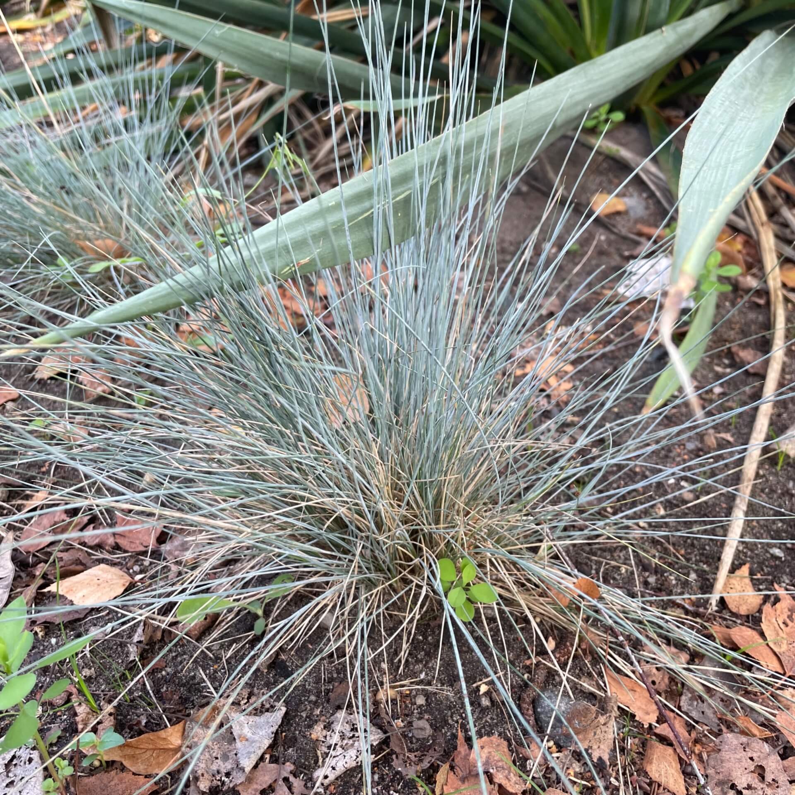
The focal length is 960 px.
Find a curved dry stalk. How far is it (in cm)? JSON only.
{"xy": [766, 395], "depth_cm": 68.1}
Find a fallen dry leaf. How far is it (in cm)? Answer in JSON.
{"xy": [93, 585], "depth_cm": 63.4}
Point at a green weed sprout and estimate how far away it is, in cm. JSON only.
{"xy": [464, 587], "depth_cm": 57.6}
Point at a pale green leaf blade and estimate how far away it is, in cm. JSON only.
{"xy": [686, 350], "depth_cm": 70.2}
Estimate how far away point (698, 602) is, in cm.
63.1
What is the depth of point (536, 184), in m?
0.92
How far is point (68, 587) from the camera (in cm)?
62.9
